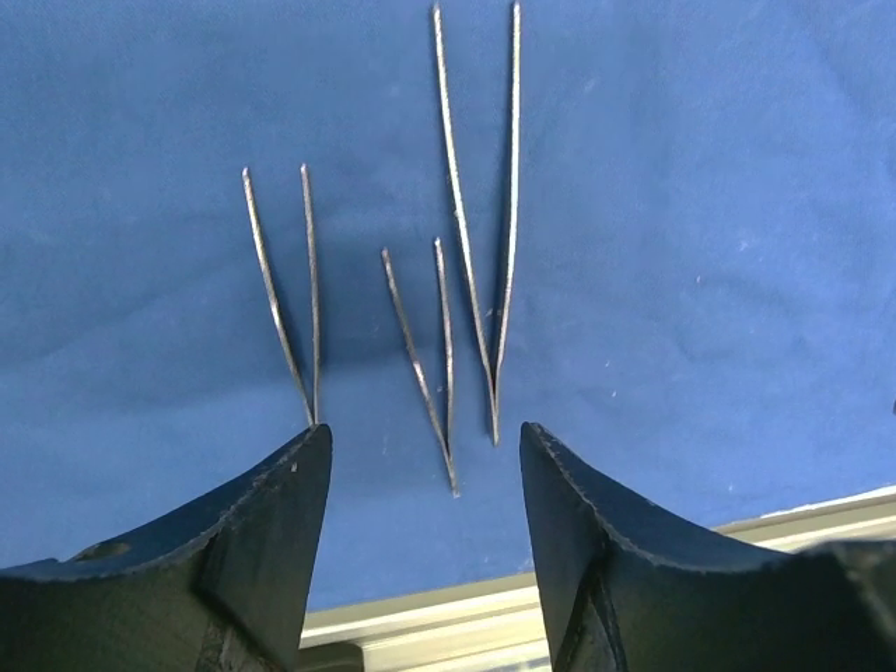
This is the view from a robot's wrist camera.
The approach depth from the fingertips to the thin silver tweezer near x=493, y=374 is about 36 mm.
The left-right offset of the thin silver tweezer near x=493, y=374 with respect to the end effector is 21 mm to the right.
